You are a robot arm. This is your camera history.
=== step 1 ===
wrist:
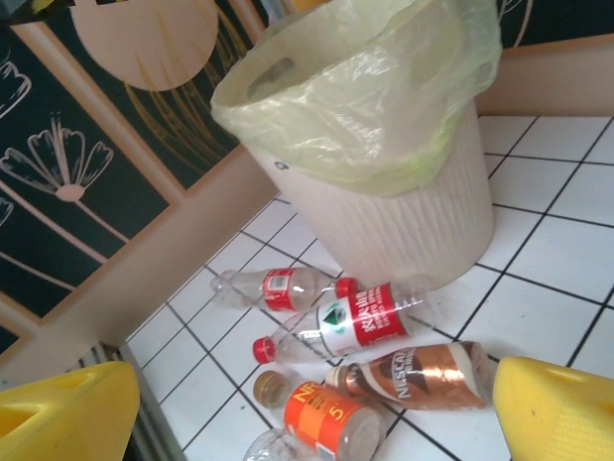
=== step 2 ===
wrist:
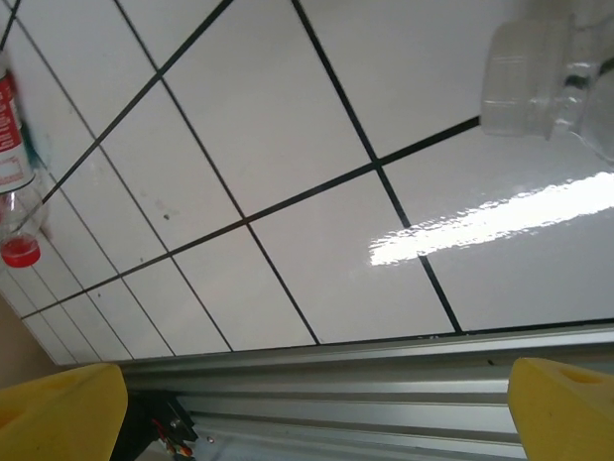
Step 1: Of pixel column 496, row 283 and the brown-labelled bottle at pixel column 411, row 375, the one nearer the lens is the brown-labelled bottle at pixel column 411, row 375.
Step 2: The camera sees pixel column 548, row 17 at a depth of thirteen centimetres.
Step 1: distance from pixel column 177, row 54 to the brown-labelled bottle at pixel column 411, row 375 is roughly sixty-nine centimetres
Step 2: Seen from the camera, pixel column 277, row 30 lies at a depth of eighteen centimetres.
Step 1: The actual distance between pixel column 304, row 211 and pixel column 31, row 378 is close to sixty-four centimetres.
